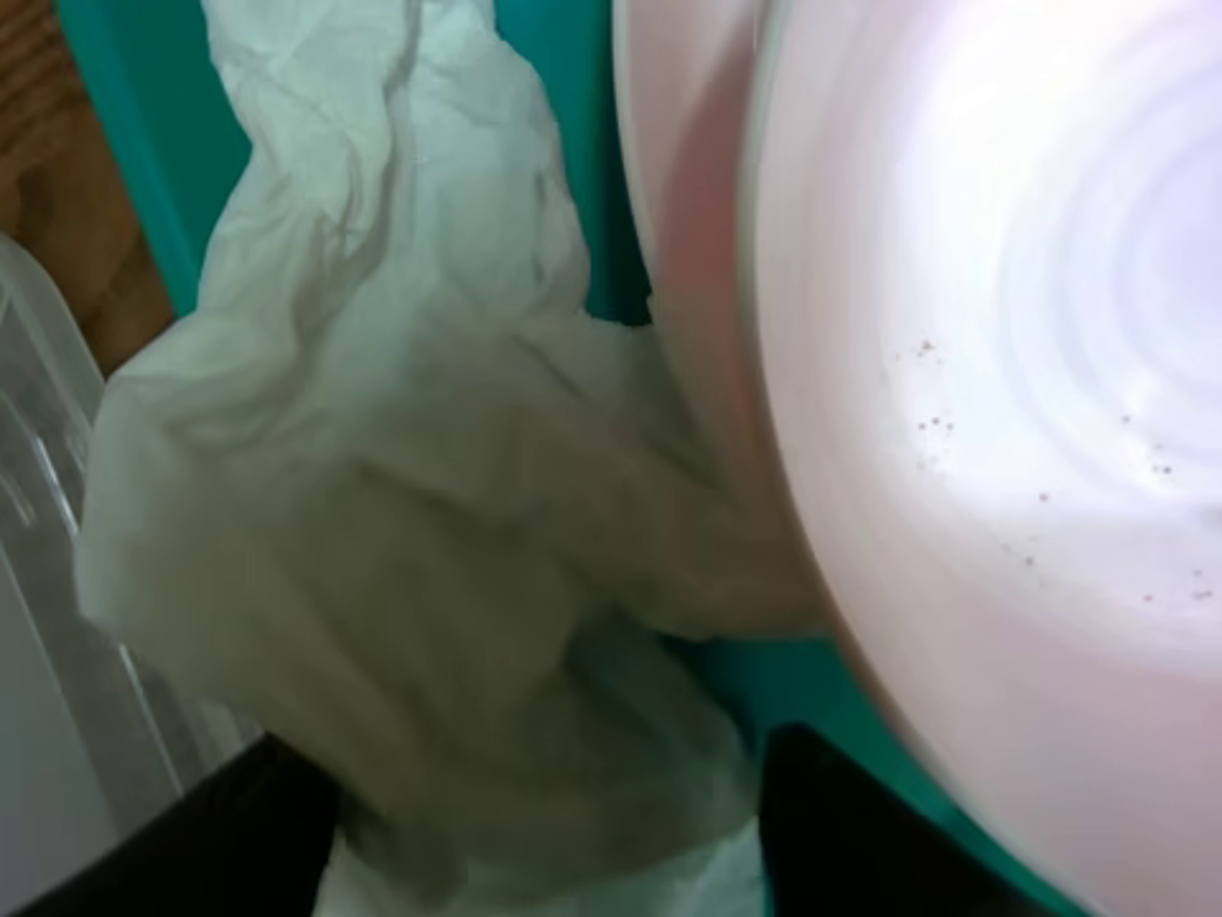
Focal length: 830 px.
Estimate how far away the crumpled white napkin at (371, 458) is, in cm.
9.0
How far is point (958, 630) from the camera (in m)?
0.089
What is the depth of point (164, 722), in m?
0.129
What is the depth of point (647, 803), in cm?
9.5
